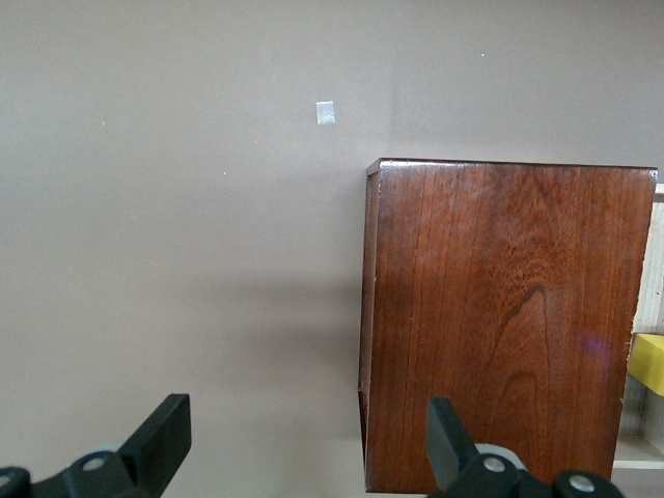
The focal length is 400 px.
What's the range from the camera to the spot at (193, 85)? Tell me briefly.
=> Estimated at 556mm.
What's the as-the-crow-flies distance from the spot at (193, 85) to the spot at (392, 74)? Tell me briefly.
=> approx 277mm
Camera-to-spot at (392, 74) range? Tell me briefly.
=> Approximately 552mm.
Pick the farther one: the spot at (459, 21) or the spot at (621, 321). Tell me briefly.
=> the spot at (459, 21)
